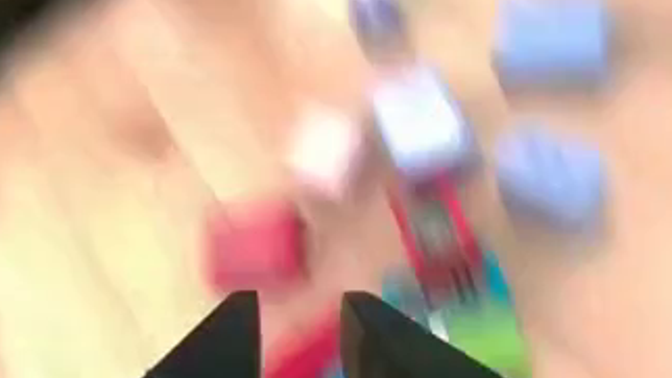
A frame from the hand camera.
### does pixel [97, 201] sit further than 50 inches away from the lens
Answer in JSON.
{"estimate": false}

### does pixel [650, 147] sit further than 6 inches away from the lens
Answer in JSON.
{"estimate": true}

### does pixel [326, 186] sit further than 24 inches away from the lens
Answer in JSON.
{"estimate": false}

